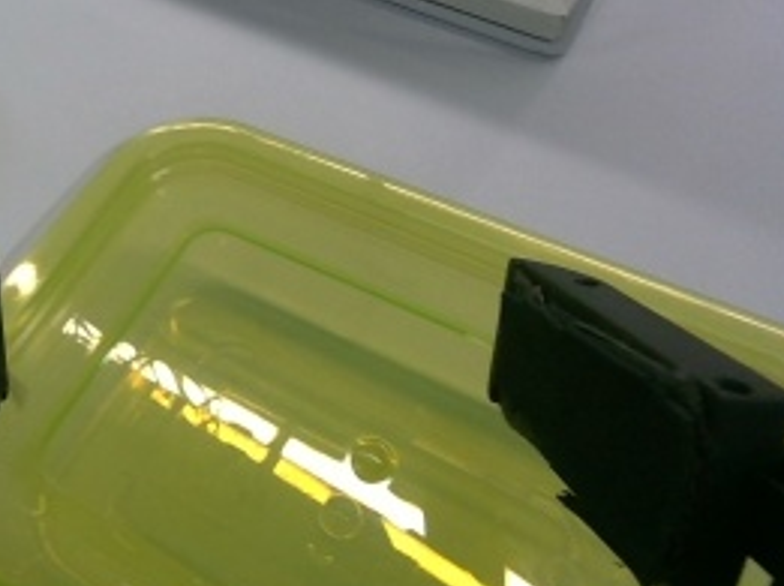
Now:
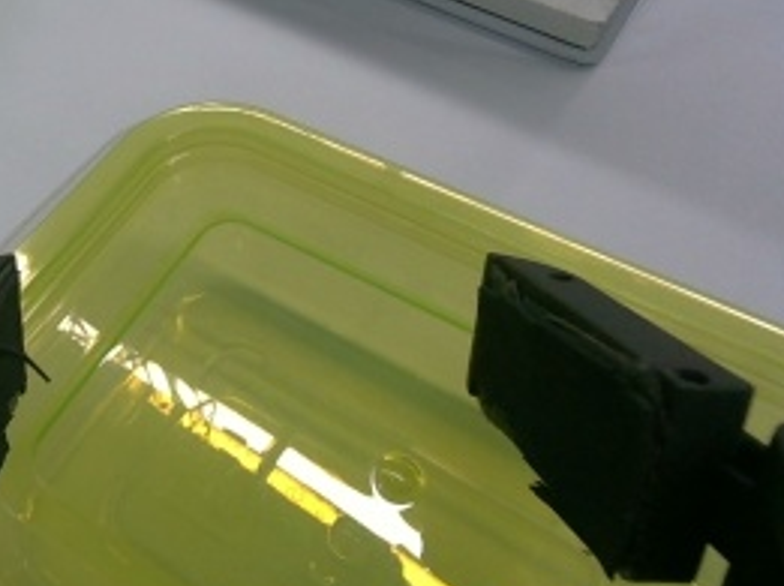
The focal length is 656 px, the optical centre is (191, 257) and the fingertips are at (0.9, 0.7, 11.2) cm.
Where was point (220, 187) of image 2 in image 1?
[204, 198]
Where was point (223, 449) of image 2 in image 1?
[231, 442]
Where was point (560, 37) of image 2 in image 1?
[526, 31]
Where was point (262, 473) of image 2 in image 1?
[268, 463]
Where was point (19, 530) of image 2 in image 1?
[32, 525]
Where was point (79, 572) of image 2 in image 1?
[92, 561]
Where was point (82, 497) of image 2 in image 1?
[90, 492]
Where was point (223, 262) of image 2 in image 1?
[213, 267]
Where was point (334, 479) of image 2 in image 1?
[330, 463]
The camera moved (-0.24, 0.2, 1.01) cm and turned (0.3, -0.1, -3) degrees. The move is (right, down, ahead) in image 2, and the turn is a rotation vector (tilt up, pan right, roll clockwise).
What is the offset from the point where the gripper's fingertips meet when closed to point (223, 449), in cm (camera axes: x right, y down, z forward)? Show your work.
Match in image 1: (231, 442)
Lens distortion: small
Corrected for the turn = (231, 442) rotated by (-0.3, 0.1, 3) degrees = (222, 448)
Disparity in x = 222 - 223 = -1 px, too small to triangulate
Depth by eye ~ 15.4 cm
Right of the camera = (x - centre x) * depth / focal length = (223 - 191) * 15.4 / 656 = 0.8 cm
Down from the camera = (y - centre y) * depth / focal length = (449 - 257) * 15.4 / 656 = 4.5 cm
Offset = (right, down, depth) - fingertips = (0.8, 4.5, 15.4) - (0.9, 0.7, 11.2) = (-0.1, 3.8, 4.2) cm
Between the fingers? no
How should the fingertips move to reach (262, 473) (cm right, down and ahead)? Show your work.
Match in image 1: (268, 463)
Lens distortion: small
Corrected for the turn = (268, 463) rotated by (-0.3, 0.1, 3) degrees = (258, 471)
Disparity in x = 258 - 262 = -4 px, too small to triangulate
Depth by eye ~ 15.1 cm
Right of the camera = (x - centre x) * depth / focal length = (262 - 191) * 15.1 / 656 = 1.6 cm
Down from the camera = (y - centre y) * depth / focal length = (473 - 257) * 15.1 / 656 = 5.0 cm
Offset = (right, down, depth) - fingertips = (1.6, 5.0, 15.1) - (0.9, 0.7, 11.2) = (0.7, 4.3, 3.9) cm
Between the fingers? no
